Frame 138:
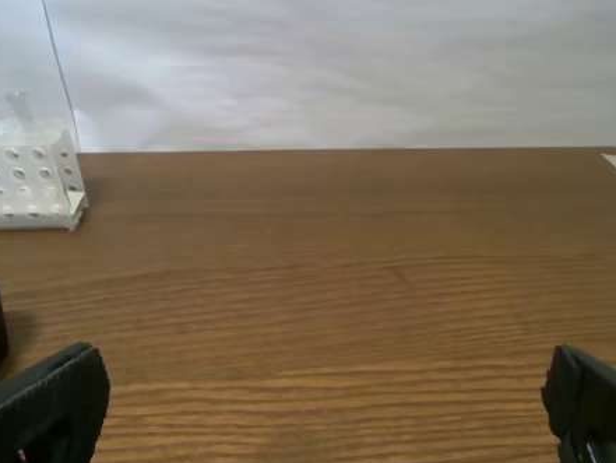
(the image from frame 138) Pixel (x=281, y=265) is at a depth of 41cm.
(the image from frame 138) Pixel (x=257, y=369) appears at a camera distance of 31cm.
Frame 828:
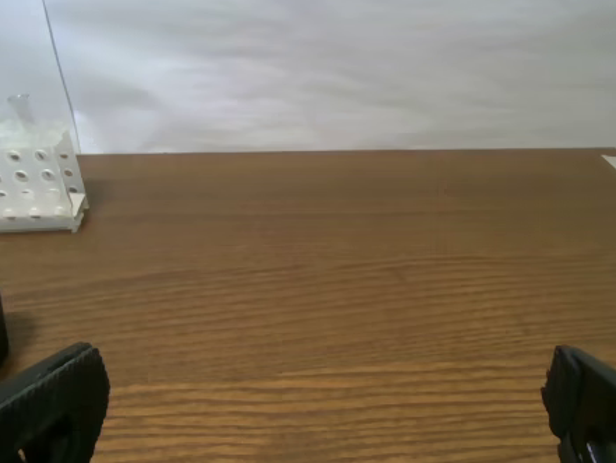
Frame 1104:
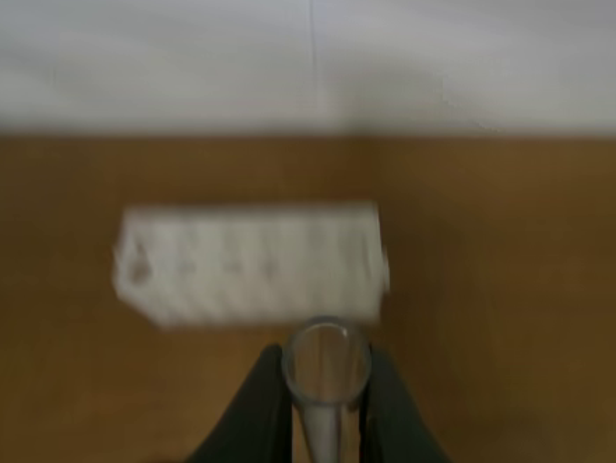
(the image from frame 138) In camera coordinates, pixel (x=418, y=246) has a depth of 44cm.
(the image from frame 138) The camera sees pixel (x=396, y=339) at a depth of 34cm.
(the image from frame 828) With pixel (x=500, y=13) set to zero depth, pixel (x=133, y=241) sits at -11cm.
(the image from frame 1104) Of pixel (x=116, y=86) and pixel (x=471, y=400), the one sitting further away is pixel (x=116, y=86).
